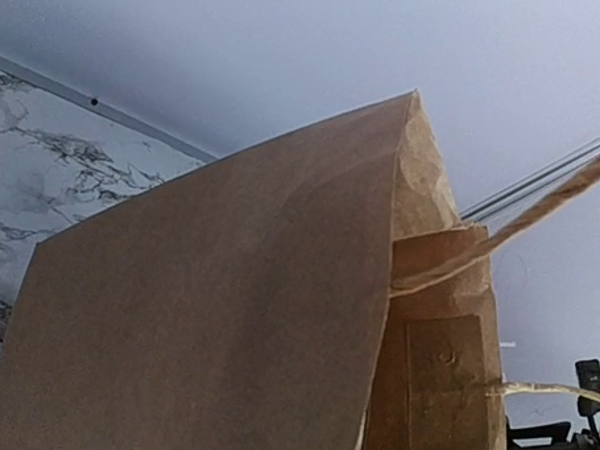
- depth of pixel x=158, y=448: 12.3 cm.
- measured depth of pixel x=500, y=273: 88.0 cm.
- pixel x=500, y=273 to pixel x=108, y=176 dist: 77.5 cm.
